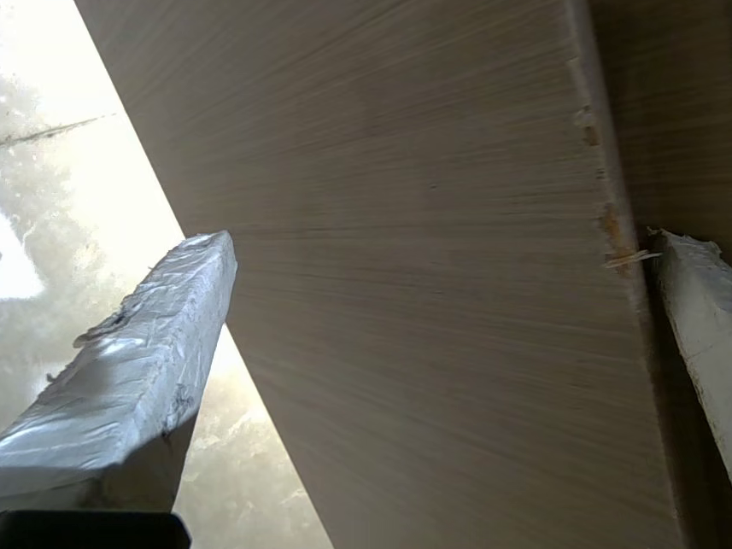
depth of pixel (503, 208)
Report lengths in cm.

12.4 cm

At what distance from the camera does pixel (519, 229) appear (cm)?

12.3 cm

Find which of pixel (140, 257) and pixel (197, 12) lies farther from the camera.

Pixel (140, 257)

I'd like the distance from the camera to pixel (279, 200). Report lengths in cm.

18.7 cm

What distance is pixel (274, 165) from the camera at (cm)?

18.0 cm

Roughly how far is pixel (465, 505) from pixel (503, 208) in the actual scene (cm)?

12.0 cm

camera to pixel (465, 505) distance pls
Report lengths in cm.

19.3 cm

